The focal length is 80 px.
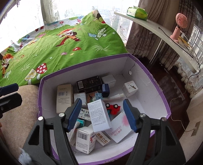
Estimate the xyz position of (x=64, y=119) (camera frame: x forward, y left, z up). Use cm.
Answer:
(6.7, 4.1, -4.3)

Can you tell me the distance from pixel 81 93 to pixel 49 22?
737 mm

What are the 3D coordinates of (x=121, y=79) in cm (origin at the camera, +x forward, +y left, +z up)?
(32.3, -8.0, -0.3)

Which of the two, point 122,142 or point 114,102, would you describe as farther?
point 114,102

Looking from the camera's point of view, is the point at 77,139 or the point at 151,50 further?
the point at 151,50

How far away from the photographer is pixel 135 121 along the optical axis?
2.60 inches

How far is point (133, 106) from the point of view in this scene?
260mm

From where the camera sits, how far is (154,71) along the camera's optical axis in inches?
46.83

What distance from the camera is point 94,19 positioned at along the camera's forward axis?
1.081ft

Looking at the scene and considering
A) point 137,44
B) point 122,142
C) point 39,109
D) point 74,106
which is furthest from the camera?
point 137,44

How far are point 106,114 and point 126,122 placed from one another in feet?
0.242

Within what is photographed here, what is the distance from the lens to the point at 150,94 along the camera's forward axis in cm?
21.3

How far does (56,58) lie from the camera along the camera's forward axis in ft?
0.775

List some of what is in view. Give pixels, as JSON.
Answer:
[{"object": "pink fan", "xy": [179, 28]}, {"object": "green tissue pack", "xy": [137, 12]}]

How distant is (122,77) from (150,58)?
3.395 feet

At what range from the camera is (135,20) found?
33.2 cm

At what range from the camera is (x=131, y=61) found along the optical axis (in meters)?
0.256

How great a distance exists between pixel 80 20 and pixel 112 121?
0.673 m
